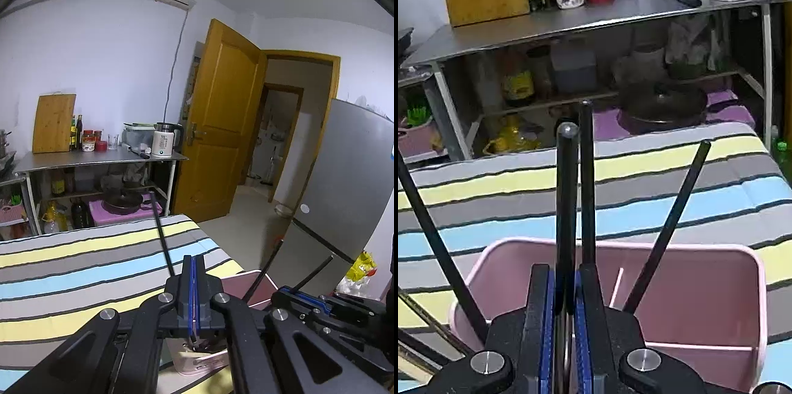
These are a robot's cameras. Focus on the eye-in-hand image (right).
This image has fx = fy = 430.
**Question:** What's the range from the camera to the pink basket located at column 701, row 302?
**Answer:** 22.1 cm

**Question:** Estimate the real-world distance between the pink basket located at column 701, row 302 and the spot at pixel column 709, row 313.
**Answer:** 0.8 cm

**Question:** How far off is the spot at pixel column 703, row 17 from the spot at pixel column 459, row 247?
**Answer:** 122.4 cm

